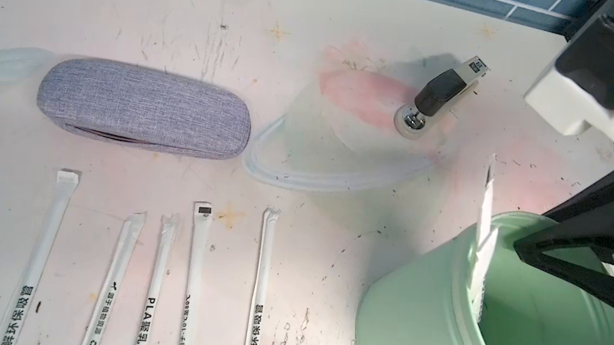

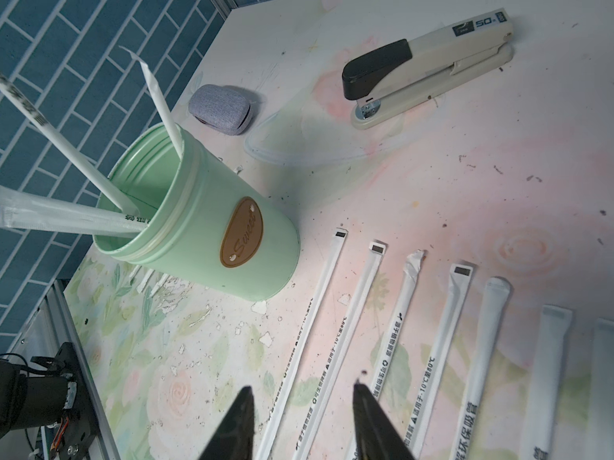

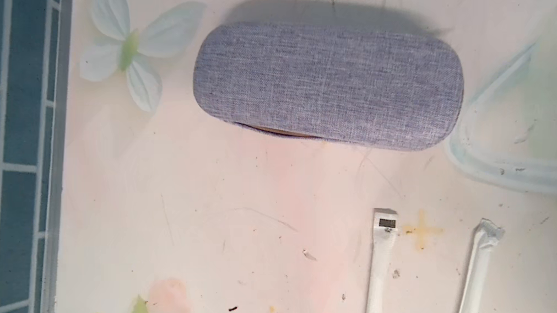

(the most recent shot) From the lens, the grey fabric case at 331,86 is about 0.211 meters away.
